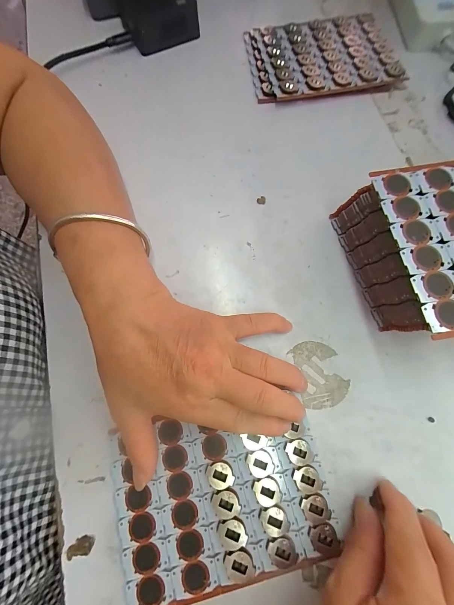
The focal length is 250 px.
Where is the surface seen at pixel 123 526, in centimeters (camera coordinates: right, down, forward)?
(-7.2, 15.7, 17.7)

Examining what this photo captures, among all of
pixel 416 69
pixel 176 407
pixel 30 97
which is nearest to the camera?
pixel 176 407

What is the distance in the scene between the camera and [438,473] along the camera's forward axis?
18.7 centimetres

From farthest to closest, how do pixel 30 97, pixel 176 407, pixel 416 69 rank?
pixel 416 69 > pixel 30 97 > pixel 176 407

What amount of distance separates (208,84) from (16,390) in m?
0.454

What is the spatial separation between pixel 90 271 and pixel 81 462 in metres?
0.143

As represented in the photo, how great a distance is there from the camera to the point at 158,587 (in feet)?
0.556

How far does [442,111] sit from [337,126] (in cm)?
11.3

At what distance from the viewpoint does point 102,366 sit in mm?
161

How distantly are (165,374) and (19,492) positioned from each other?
133 mm

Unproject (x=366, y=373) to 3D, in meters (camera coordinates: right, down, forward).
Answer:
(0.114, 0.058, 0.207)

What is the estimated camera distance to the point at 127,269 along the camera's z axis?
17.1 centimetres

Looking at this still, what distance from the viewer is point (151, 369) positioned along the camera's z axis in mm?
158

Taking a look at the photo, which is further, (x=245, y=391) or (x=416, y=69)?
(x=416, y=69)

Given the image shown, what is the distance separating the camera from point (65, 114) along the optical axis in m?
0.190

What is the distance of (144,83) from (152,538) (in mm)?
524

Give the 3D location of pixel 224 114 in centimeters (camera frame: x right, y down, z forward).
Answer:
(-0.4, -27.6, 37.3)

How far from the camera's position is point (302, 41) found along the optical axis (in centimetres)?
29.1

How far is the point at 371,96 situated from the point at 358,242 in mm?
194

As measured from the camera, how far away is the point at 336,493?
184 mm

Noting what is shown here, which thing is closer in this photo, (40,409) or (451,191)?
(451,191)

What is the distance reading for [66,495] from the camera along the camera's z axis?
184mm

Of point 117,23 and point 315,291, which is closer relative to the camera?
point 315,291
